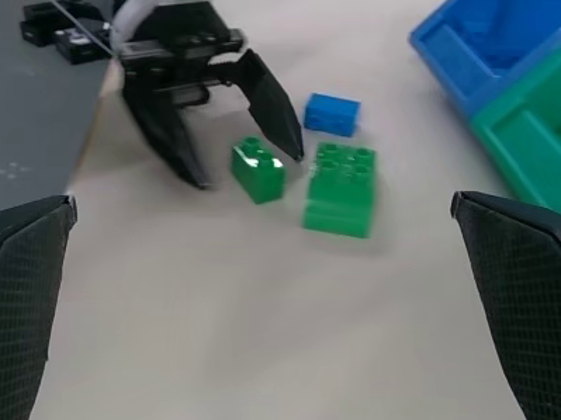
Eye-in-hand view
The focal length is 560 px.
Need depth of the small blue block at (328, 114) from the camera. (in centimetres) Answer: Around 32.5 centimetres
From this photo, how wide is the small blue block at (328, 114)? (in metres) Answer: Around 0.021 metres
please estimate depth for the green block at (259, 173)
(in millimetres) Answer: Around 271 millimetres
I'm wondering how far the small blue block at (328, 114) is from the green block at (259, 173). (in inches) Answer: Around 3.0 inches
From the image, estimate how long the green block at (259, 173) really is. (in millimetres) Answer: Around 35 millimetres
